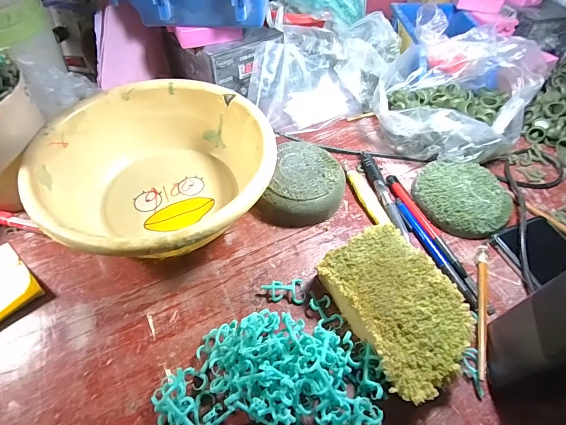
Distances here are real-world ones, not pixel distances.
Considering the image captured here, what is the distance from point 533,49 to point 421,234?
12.08 inches

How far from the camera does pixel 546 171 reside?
0.444 metres

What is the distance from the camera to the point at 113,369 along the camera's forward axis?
275mm

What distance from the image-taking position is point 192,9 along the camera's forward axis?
391 mm

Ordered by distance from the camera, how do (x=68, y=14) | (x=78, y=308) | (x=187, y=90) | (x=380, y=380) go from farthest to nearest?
1. (x=68, y=14)
2. (x=187, y=90)
3. (x=78, y=308)
4. (x=380, y=380)

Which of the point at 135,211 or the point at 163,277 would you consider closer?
the point at 163,277

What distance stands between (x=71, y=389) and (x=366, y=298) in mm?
244

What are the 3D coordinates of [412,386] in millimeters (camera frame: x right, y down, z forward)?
(95, 128, 251)

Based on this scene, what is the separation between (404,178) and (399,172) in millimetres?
12

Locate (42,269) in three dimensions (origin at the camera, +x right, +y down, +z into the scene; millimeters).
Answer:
(-229, 55, 324)

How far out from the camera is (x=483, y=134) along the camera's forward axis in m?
0.403

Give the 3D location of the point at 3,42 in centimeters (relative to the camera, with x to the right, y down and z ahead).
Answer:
(-27.4, -16.7, 33.5)

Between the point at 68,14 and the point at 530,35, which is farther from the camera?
the point at 530,35

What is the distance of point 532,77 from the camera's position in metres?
0.454

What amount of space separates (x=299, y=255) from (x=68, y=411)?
0.227 meters

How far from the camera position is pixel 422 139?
1.361 feet

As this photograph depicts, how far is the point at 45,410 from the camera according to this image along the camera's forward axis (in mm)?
256

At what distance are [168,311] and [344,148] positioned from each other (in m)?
0.294

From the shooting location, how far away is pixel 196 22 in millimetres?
401

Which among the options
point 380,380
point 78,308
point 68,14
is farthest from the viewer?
point 68,14

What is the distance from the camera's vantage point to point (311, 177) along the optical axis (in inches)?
14.57

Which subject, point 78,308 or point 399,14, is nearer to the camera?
point 78,308

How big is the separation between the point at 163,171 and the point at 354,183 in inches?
8.98
